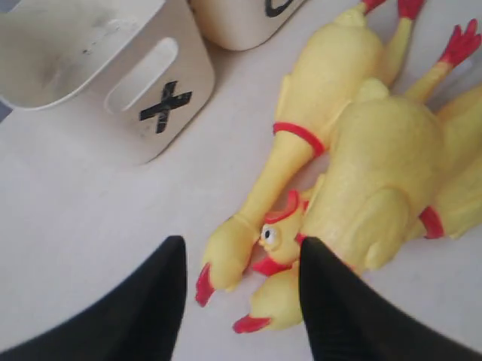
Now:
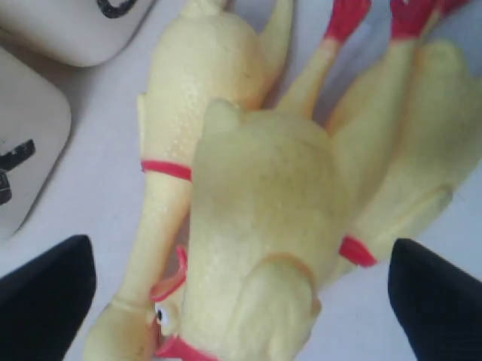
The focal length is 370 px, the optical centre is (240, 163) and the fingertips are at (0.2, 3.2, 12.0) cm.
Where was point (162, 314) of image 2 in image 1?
[270, 233]
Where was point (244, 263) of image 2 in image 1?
[369, 186]
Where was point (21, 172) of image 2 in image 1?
[176, 113]
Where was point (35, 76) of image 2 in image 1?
[202, 45]
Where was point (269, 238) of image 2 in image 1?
[391, 173]
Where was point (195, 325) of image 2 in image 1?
[320, 224]
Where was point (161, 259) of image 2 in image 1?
[274, 197]
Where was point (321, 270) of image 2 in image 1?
[417, 206]
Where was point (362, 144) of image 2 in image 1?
[464, 132]
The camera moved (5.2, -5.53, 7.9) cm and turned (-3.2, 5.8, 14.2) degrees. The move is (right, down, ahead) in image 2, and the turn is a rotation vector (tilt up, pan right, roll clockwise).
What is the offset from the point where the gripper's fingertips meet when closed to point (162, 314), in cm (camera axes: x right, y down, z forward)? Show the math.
Match in image 1: (270, 233)
Lens distortion: small
With the camera's turn undone = (270, 233) rotated by (3.2, -5.8, -14.2) degrees = (246, 207)
Shift in y = 207 - 314 = -107 px
Pixels from centre = 207 - 163 = 44 px
Depth = (focal length · move down - pixels from centre · move ahead) / shift = (370 · (-5.53) - 44 · 7.9) / (-107) = (-2046.1 - 347.6) / (-107) = -2393.7 / (-107) = 22.4 cm
Right of the camera = (x - centre x) · depth / focal length = (162 - 240) · 22.4 / 370 = -4.7 cm
Down from the camera = (y - centre y) · depth / focal length = (314 - 163) · 22.4 / 370 = 9.1 cm
From the fingertips = (right, down, depth) - fingertips = (-4.7, 9.1, 22.4) - (0.2, 3.2, 12.0) = (-4.9, 5.9, 10.4) cm
Is that point where the fingertips would close? no
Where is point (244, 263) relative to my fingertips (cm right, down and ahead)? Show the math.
Match in image 1: (369, 186)
Lens distortion: small
With the camera's turn undone = (369, 186) rotated by (3.2, -5.8, -14.2) degrees = (328, 138)
Shift in y = 138 - 263 = -125 px
Pixels from centre = 138 - 163 = -25 px
Depth = (focal length · move down - pixels from centre · move ahead) / shift = (370 · (-5.53) - (-25) · 7.9) / (-125) = (-2046.1 - (-197.5)) / (-125) = -1848.6 / (-125) = 14.8 cm
Right of the camera = (x - centre x) · depth / focal length = (244 - 240) · 14.8 / 370 = 0.2 cm
Down from the camera = (y - centre y) · depth / focal length = (263 - 163) · 14.8 / 370 = 4.0 cm
From the fingertips = (right, down, depth) - fingertips = (0.2, 4.0, 14.8) - (0.2, 3.2, 12.0) = (0.0, 0.8, 2.8) cm
Is that point where the fingertips would close? no
